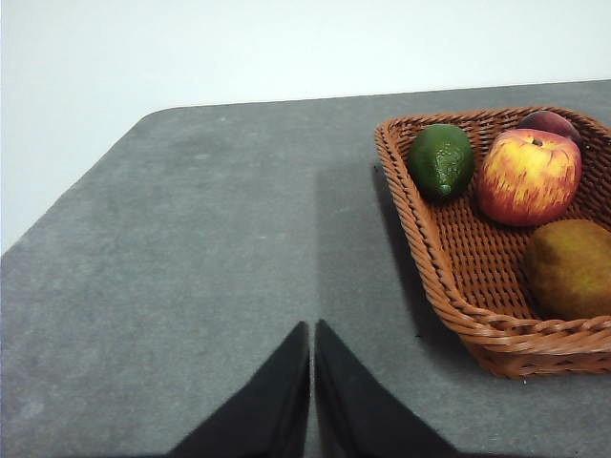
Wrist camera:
| the dark plum at x=549, y=123 to the wicker basket at x=449, y=277 dist | 217 millimetres |
| range to the red-yellow apple at x=527, y=176 | 304 millimetres |
| the brownish fruit at x=572, y=268 camera depth | 239 millimetres |
| measured depth of the avocado at x=441, y=160 | 355 millimetres |
